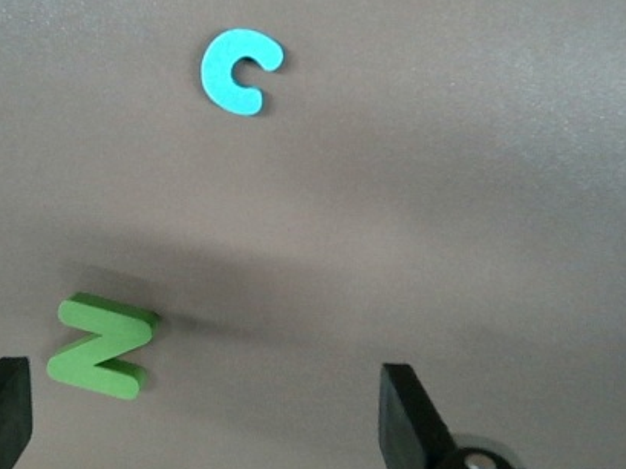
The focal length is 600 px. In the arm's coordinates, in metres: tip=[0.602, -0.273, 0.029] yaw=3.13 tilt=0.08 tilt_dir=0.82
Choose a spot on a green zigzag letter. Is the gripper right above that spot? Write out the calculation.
Green zigzag letter: pixel (88, 365)
Going straight down, the gripper lands at: (218, 336)
Gap right in the image ≈ -0.043 m
Gap up in the image ≈ -0.007 m
Image right, in the arm's axes = (cos(yaw), sin(yaw)) = (cos(3.13), sin(3.13)) = (-1.000, 0.012)
Image up, in the arm's axes = (-sin(yaw), cos(yaw)) = (-0.012, -1.000)
Move = gap right * image right + gap up * image up = -0.043 * (-1.000, 0.012) + (-0.007) * (-0.012, -1.000) = (0.043, 0.006) m
Target = tip + move = (0.602, -0.273) + (0.043, 0.006) = (0.645, -0.267) m
Distance to move = sqrt(0.043^2 + 0.006^2) = 0.043 m
Lined up (within 0.02 m)? 0.043 >= 0.02, so no
